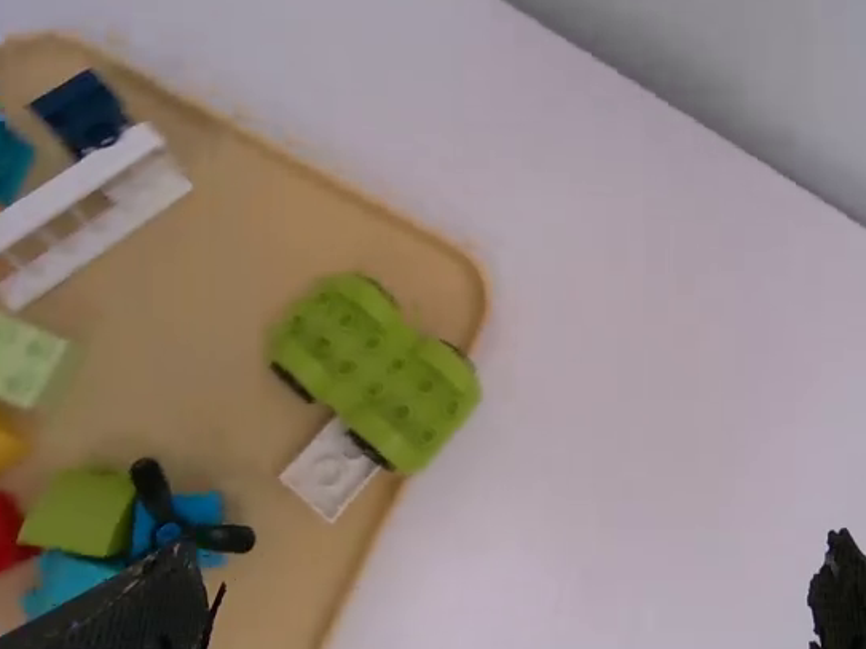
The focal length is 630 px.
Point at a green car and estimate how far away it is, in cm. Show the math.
Location: (375, 370)
Endpoints: (297, 301), (452, 434)
Span in the image = sqrt((452 - 297)**2 + (434 - 301)**2) = 204 px
True span ~ 9.8 cm
Distance = focal length * true span / span in the image = 630 * 9.8 / 204 = 30.3 cm
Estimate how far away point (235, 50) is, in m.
0.32
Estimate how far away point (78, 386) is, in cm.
28.2
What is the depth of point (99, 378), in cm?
28.4
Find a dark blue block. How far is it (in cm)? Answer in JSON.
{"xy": [83, 112], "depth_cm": 27.3}
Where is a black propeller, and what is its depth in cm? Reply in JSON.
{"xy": [171, 519], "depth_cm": 25.9}
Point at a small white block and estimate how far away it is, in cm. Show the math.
Location: (329, 469)
Endpoints: (305, 446), (356, 494)
Span in the image = sqrt((356 - 305)**2 + (494 - 446)**2) = 70 px
True span ~ 3.3 cm
Distance = focal length * true span / span in the image = 630 * 3.3 / 70 = 29.7 cm
